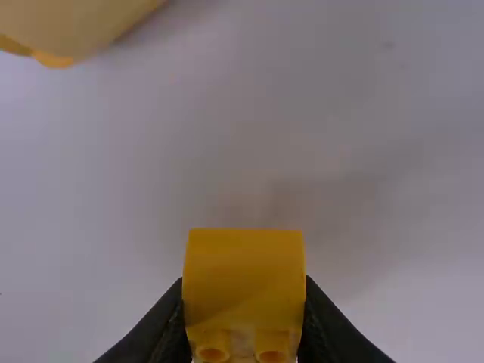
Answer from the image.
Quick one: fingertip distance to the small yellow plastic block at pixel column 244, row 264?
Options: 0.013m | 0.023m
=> 0.023m
